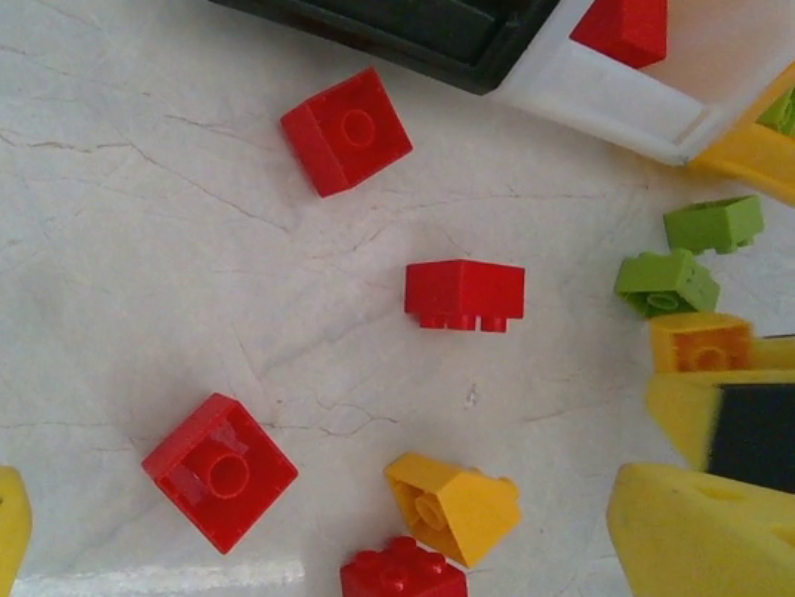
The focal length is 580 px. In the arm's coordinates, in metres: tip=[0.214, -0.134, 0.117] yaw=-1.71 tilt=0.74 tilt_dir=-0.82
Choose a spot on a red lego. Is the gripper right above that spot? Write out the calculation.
Red lego: pixel (218, 465)
Spot straight below the gripper: (155, 417)
Gap right in the image: about 0.014 m
Gap up in the image: about -0.013 m
Image right, in the arm's axes = (cos(yaw), sin(yaw)) = (cos(-1.71), sin(-1.71)) = (-0.139, -0.990)
Image up, in the arm's axes = (-sin(yaw), cos(yaw)) = (0.990, -0.139)
Move = gap right * image right + gap up * image up = 0.014 * (-0.139, -0.990) + (-0.013) * (0.990, -0.139) = (-0.015, -0.012) m
New position = tip + move = (0.214, -0.134) + (-0.015, -0.012) = (0.199, -0.146) m
Length of the move = sqrt((-0.015)^2 + (-0.012)^2) = 0.019 m
Lined up (within 0.02 m)? 0.019 < 0.02, so yes
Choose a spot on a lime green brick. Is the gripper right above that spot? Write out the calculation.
Lime green brick: pixel (658, 285)
Spot straight below the gripper: (155, 417)
Gap right in the image: about 0.221 m
Gap up in the image: about 0.046 m
Image right, in the arm's axes = (cos(yaw), sin(yaw)) = (cos(-1.71), sin(-1.71)) = (-0.139, -0.990)
Image up, in the arm's axes = (-sin(yaw), cos(yaw)) = (0.990, -0.139)
Move = gap right * image right + gap up * image up = 0.221 * (-0.139, -0.990) + 0.046 * (0.990, -0.139) = (0.015, -0.225) m
New position = tip + move = (0.214, -0.134) + (0.015, -0.225) = (0.229, -0.359) m
Length of the move = sqrt(0.015^2 + (-0.225)^2) = 0.225 m
Lined up (within 0.02 m)? 0.225 >= 0.02, so no
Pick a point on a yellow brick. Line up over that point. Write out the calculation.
Yellow brick: pixel (458, 510)
Spot straight below the gripper: (155, 417)
Gap right in the image: about 0.094 m
Gap up in the image: about -0.034 m
Image right, in the arm's axes = (cos(yaw), sin(yaw)) = (cos(-1.71), sin(-1.71)) = (-0.139, -0.990)
Image up, in the arm's axes = (-sin(yaw), cos(yaw)) = (0.990, -0.139)
Move = gap right * image right + gap up * image up = 0.094 * (-0.139, -0.990) + (-0.034) * (0.990, -0.139) = (-0.047, -0.088) m
New position = tip + move = (0.214, -0.134) + (-0.047, -0.088) = (0.167, -0.222) m
Length of the move = sqrt((-0.047)^2 + (-0.088)^2) = 0.100 m
Already lined up (within 0.02 m)? 0.100 >= 0.02, so no
